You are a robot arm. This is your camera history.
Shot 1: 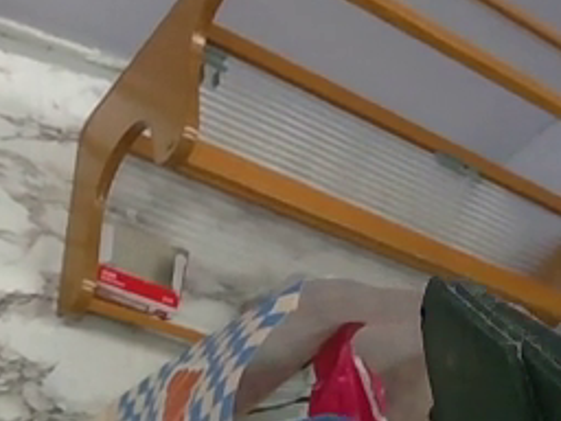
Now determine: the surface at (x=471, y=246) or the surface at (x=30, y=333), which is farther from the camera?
surface at (x=471, y=246)
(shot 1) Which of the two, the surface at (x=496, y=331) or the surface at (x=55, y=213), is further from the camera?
surface at (x=55, y=213)
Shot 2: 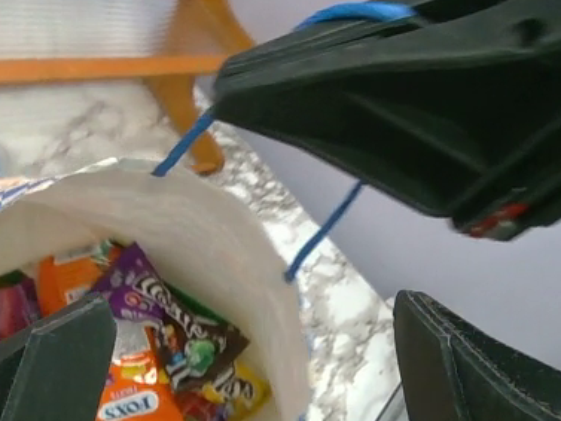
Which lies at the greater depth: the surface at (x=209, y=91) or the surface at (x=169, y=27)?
surface at (x=209, y=91)
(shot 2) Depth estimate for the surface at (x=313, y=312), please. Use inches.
28.9
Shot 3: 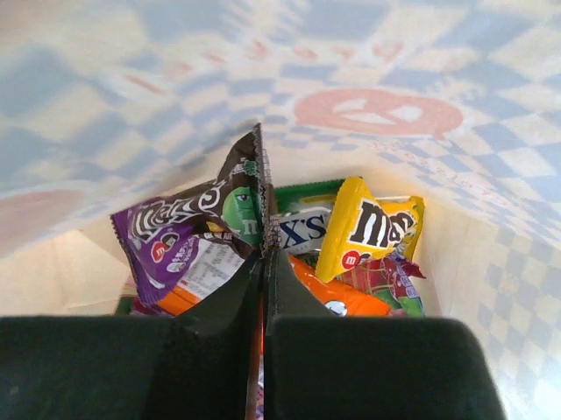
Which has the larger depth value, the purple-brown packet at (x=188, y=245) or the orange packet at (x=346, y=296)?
orange packet
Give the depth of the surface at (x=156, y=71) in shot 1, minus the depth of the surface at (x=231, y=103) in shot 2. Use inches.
17.3
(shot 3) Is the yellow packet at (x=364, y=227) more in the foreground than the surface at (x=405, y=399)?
No.
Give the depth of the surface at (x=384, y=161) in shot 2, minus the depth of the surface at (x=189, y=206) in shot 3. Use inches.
0.9
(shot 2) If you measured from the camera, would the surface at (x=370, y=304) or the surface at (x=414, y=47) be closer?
surface at (x=414, y=47)
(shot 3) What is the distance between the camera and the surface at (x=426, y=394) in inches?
1.1
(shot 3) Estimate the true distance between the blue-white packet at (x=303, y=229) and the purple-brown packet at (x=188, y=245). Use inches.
3.2
